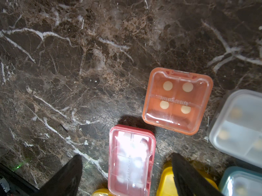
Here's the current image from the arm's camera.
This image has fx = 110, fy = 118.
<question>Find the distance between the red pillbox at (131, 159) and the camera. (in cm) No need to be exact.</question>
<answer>Approx. 16 cm</answer>
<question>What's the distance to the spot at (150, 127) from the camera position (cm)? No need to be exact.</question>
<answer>Approx. 17 cm</answer>
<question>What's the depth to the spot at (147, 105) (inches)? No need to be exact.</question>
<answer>Approx. 6 in</answer>
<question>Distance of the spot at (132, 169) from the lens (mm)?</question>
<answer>Approx. 168 mm</answer>
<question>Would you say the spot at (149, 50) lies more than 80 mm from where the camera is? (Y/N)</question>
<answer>Y</answer>
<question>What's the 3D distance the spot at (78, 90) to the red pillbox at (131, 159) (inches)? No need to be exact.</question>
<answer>Approx. 5 in</answer>
